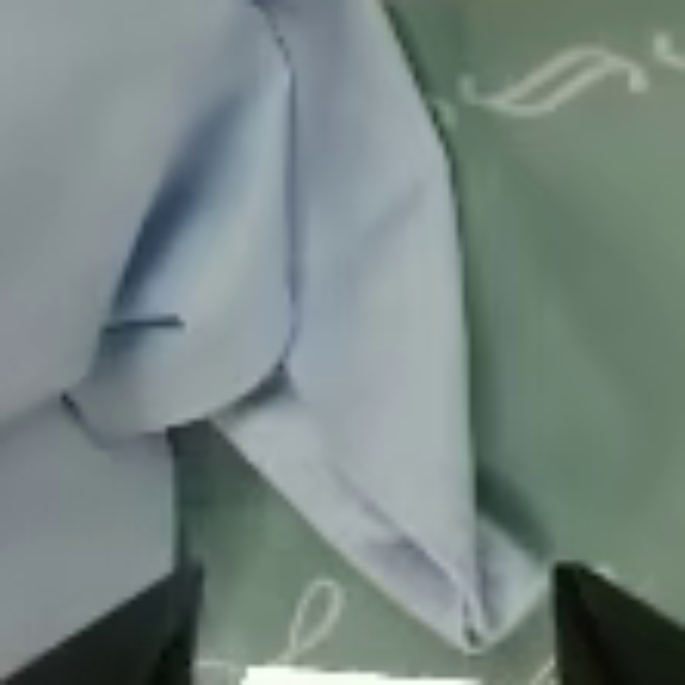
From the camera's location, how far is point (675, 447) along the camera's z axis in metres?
0.250

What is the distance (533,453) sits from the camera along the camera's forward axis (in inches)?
10.55

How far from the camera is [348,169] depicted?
263 mm

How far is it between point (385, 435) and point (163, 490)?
6.4cm

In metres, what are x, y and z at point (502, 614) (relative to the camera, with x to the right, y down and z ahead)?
(0.033, 0.055, 0.287)

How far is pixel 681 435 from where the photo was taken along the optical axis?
24.9 cm

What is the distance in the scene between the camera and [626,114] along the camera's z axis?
0.764 ft

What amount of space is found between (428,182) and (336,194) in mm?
21

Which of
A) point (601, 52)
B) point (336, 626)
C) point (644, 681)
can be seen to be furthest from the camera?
point (336, 626)

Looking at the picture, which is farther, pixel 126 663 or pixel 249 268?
pixel 249 268

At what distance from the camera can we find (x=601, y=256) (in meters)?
0.245

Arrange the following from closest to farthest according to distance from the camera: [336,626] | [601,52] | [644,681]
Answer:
1. [644,681]
2. [601,52]
3. [336,626]

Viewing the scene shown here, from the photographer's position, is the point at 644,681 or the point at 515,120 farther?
the point at 515,120

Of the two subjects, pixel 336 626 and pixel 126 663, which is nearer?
pixel 126 663

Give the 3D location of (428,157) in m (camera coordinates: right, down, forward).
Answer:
(0.015, -0.033, 0.253)

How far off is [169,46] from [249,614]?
0.141m

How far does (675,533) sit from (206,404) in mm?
96

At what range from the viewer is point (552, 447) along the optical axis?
0.265 m

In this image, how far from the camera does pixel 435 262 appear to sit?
0.851ft

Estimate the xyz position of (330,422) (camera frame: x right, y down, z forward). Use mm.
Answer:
(-2, 16, 286)

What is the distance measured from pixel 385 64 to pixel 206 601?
0.477ft

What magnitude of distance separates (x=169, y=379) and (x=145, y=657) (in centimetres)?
12.7

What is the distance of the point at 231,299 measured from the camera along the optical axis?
27.4 cm
